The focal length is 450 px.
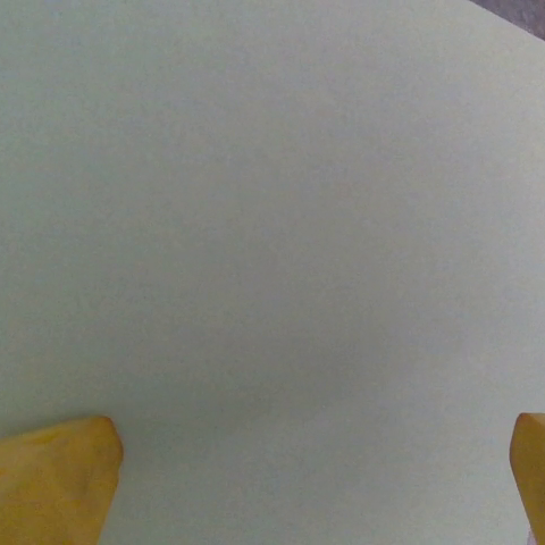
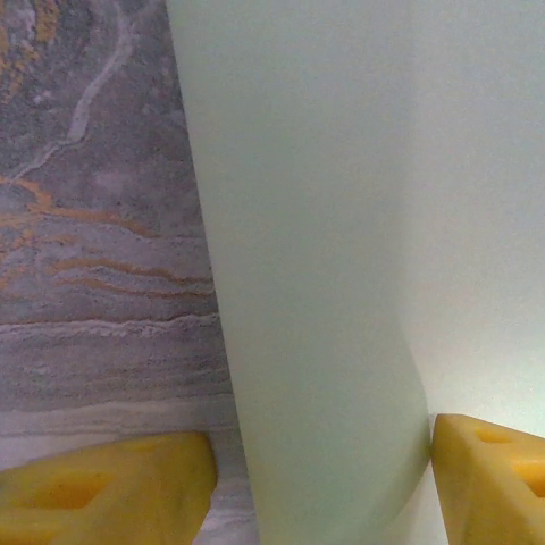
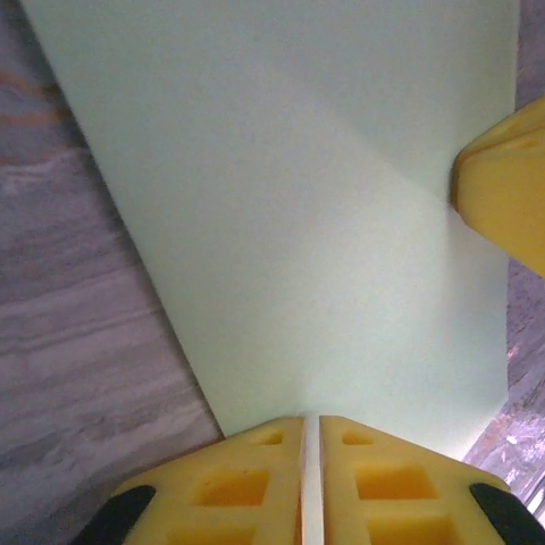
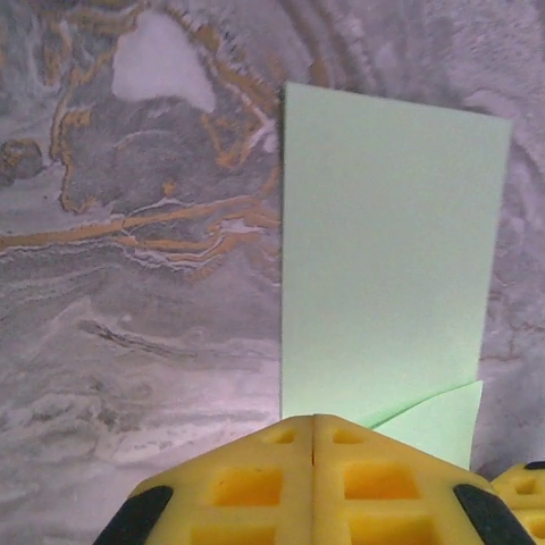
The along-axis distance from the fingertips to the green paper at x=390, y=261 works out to 63 mm.
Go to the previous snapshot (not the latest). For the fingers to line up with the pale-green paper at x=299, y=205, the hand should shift 2 mm left.
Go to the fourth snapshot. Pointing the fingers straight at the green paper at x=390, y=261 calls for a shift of 26 mm right and 13 mm up.
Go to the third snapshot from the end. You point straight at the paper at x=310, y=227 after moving 0 mm left and 44 mm up.
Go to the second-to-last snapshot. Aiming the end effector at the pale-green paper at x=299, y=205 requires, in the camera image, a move up.
